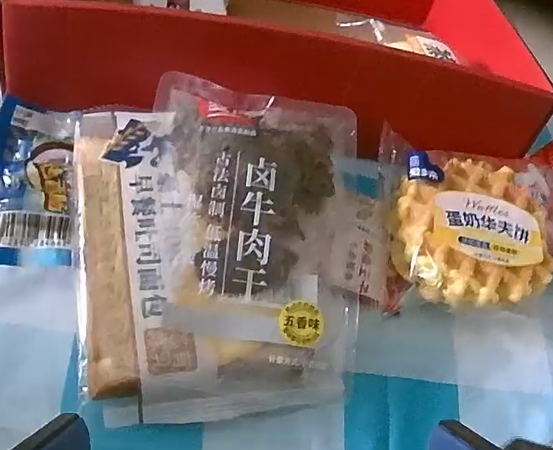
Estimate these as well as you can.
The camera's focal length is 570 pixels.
est. distance the spot at (88, 215) to the big jerky packet near (256, 235) = 7 cm.
est. distance the spot at (482, 241) to the spot at (375, 382) = 8 cm.
est. distance the spot at (500, 98) to the spot at (524, 171) = 5 cm.
est. distance the spot at (74, 49) to the spot at (367, 397) = 20 cm.
the spot at (375, 382) range from camera = 23 cm.
nearest pick (the big jerky packet near (256, 235), the spot at (500, 98)) = The big jerky packet near (256, 235).
